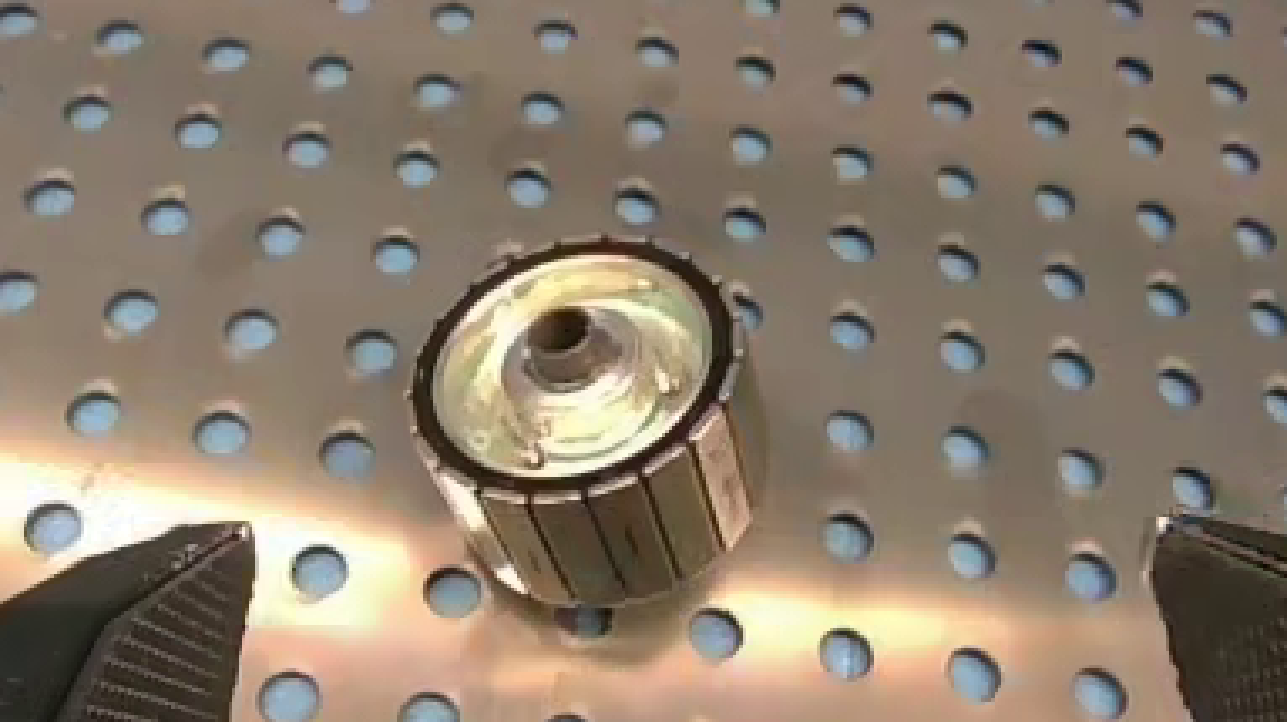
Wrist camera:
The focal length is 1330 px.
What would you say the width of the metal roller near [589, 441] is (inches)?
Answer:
Probably around 1.5 inches.
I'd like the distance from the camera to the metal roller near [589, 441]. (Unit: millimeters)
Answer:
About 147 millimeters from the camera.
